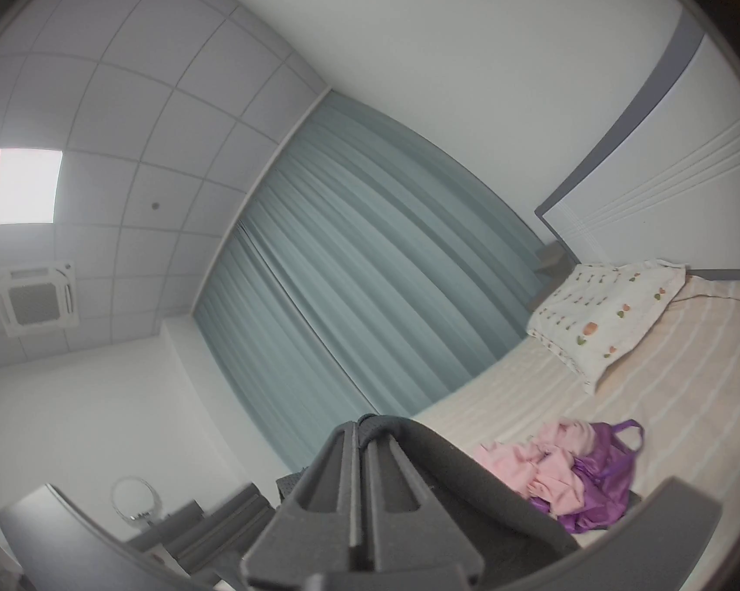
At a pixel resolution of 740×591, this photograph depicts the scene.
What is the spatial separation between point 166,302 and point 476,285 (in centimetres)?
335.1

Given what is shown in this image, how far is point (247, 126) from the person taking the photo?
151.4 cm

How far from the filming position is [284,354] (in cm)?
201.8

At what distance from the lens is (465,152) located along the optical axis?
1.190 m

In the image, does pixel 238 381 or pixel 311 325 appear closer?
pixel 311 325

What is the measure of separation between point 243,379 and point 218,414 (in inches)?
20.71

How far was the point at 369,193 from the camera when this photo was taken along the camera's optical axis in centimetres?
163.9

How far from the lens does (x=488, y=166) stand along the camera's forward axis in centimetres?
110.4

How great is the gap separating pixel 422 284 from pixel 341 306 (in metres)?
0.653

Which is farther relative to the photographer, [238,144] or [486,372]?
[238,144]

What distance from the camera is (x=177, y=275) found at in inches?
81.93

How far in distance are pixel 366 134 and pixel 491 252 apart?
1.324 meters

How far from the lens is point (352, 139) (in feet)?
5.460

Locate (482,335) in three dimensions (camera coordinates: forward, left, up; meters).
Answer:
(1.400, -0.750, -0.258)

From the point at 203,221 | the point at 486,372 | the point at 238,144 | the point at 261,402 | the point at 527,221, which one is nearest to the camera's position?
the point at 486,372

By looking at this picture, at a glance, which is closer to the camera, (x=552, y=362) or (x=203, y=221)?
(x=552, y=362)

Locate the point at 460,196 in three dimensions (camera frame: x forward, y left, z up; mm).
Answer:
(1416, -615, 673)

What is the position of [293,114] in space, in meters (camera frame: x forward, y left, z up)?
(1.725, 0.687, 1.719)

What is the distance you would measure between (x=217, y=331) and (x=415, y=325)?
2424mm

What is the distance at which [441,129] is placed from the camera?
115.0cm

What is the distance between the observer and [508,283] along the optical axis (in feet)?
4.392

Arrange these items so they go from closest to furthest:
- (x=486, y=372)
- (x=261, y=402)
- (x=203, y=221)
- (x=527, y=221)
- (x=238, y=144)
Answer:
(x=486, y=372) → (x=527, y=221) → (x=238, y=144) → (x=203, y=221) → (x=261, y=402)

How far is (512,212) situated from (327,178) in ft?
4.672
